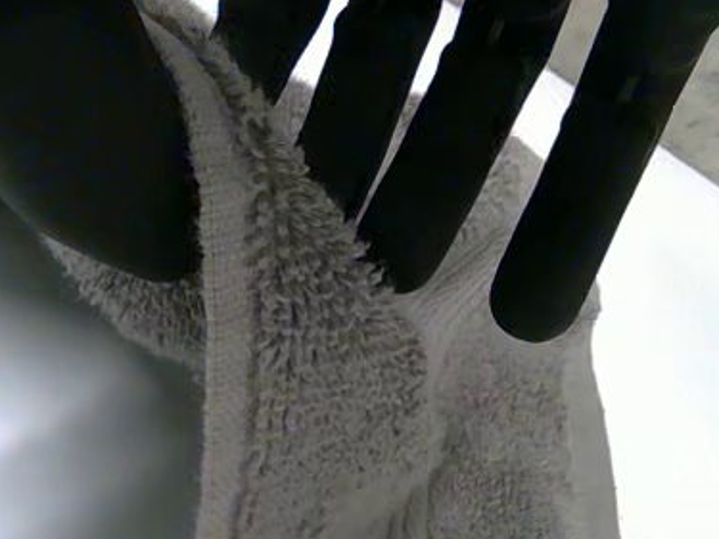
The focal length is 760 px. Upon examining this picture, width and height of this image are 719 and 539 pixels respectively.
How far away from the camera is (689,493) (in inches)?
10.44

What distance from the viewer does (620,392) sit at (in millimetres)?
295

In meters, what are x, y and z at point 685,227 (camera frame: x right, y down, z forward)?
(0.201, -0.026, 0.487)

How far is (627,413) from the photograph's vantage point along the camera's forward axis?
0.287 meters

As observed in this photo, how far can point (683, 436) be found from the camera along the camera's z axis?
290 mm

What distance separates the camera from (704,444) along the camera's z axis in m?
0.294

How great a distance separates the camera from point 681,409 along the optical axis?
30.6 cm

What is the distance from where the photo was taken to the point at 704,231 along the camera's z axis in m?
0.497

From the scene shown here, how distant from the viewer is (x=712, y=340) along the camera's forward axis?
0.368m

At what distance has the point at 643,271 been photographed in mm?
396

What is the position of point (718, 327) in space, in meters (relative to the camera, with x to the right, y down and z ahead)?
(0.176, 0.029, 0.384)

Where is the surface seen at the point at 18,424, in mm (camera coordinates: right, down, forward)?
(-78, 36, 166)
